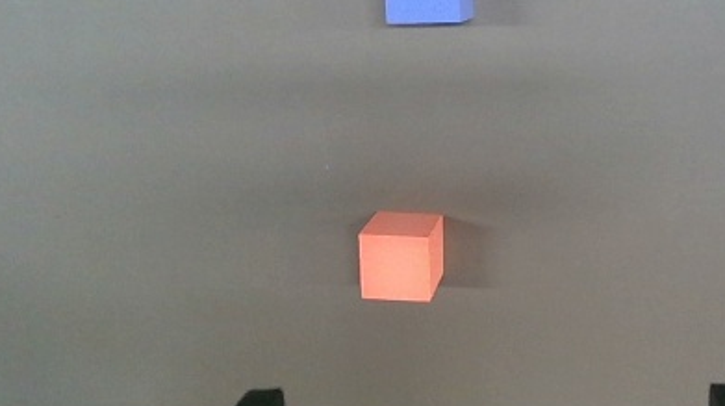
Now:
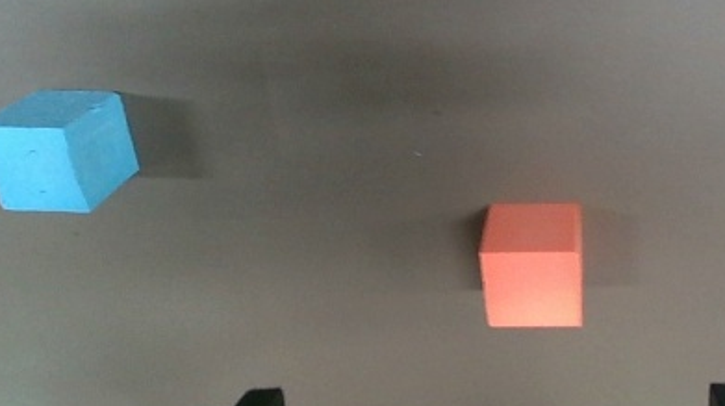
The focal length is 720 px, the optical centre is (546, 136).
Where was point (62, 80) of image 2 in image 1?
[69, 98]
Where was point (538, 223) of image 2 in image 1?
[406, 223]
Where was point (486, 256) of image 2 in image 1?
[363, 237]
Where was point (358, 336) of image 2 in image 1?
[265, 325]
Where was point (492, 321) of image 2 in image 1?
[364, 293]
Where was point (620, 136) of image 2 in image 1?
[470, 161]
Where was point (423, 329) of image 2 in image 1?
[317, 320]
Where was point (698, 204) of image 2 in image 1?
[528, 219]
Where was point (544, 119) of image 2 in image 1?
[416, 145]
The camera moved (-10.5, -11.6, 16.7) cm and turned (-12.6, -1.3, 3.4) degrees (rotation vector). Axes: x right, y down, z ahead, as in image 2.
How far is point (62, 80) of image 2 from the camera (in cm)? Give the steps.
Same point in image 1: (69, 98)
Lens distortion: small
Without the rotation = (69, 98) rotated by (12.6, 1.3, -3.4) degrees = (71, -34)
Disparity in y = -34 - 80 = -114 px
Pixels from centre = -34 - 136 = -170 px
Depth = (focal length × move down - pixels from centre × move ahead) / disparity = (720 × (-11.6) - (-170) × 16.7) / (-114) = (-8352 - (-2839)) / (-114) = -5513 / (-114) = 48.4 cm
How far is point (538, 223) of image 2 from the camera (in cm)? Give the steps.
Same point in image 1: (406, 223)
Lens distortion: small
Without the rotation = (406, 223) rotated by (12.6, 1.3, -3.4) degrees = (424, 72)
Disparity in y = 72 - 223 = -151 px
Pixels from centre = 72 - 136 = -64 px
Depth = (focal length × move down - pixels from centre × move ahead) / disparity = (720 × (-11.6) - (-64) × 16.7) / (-151) = (-8352 - (-1068.8)) / (-151) = -7283.2 / (-151) = 48.2 cm
